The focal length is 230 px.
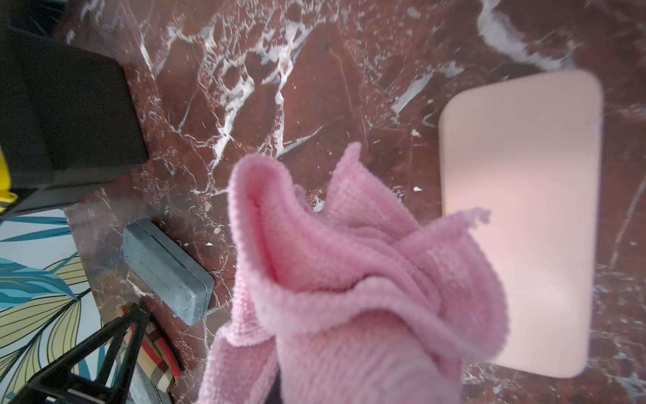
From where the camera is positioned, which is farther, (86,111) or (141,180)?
(141,180)

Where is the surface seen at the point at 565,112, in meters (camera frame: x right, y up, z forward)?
(0.126, 0.041, 0.115)

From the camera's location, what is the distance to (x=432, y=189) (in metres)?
0.175

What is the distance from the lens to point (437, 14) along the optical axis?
0.506 feet

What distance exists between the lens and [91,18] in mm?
339

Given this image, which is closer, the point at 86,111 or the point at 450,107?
the point at 450,107

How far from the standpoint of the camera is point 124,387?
198 mm

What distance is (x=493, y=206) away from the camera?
133 mm

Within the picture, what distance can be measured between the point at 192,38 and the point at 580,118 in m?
0.334

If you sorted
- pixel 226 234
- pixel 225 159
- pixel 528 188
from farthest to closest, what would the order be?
pixel 226 234 > pixel 225 159 > pixel 528 188

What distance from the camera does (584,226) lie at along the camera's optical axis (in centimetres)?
11.8

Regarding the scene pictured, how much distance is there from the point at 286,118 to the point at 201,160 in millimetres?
136

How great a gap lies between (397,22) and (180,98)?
0.842ft

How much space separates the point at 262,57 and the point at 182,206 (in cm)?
21.9

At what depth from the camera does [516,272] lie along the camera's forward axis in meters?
0.133

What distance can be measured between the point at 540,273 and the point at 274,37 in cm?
25.8

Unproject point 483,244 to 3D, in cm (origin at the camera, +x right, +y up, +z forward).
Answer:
(10.1, -2.6, 13.8)

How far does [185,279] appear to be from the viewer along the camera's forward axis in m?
0.298

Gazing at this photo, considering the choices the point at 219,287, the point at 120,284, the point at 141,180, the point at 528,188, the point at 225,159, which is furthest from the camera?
the point at 120,284

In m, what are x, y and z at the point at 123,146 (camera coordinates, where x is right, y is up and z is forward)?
(-0.261, 0.066, 0.304)

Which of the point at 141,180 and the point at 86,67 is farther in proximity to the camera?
the point at 141,180

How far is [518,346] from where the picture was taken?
0.453ft
